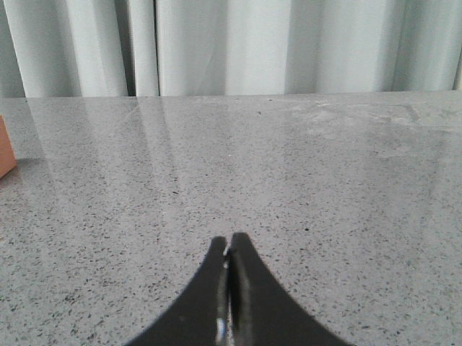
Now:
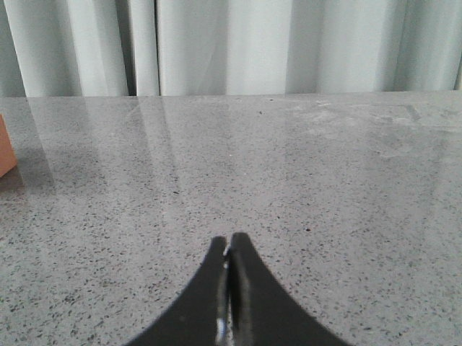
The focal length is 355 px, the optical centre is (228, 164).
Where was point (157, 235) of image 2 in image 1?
[157, 235]
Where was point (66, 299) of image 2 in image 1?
[66, 299]
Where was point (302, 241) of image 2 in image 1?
[300, 240]
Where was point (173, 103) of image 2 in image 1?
[172, 103]
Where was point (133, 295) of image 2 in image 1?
[133, 294]
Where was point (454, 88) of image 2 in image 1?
[453, 88]
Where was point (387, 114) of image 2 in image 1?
[386, 114]
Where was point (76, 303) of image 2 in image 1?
[76, 302]
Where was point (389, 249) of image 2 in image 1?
[387, 248]
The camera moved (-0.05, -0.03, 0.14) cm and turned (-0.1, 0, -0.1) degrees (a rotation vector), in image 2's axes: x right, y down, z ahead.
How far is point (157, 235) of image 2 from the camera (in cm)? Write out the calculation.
In image 1: (157, 235)
Lens distortion: small
Corrected for the turn = (157, 235) rotated by (0.1, 0, 0.1) degrees = (157, 234)
Shift in y = 234 - 235 = -1 px, too small to triangulate
Depth ~ 27.0 cm
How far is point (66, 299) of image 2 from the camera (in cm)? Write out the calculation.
In image 1: (66, 299)
Lens distortion: small
Corrected for the turn = (66, 299) rotated by (0.1, 0, 0.1) degrees = (66, 298)
Shift in y = 298 - 299 = -1 px, too small to triangulate
Depth ~ 21.5 cm
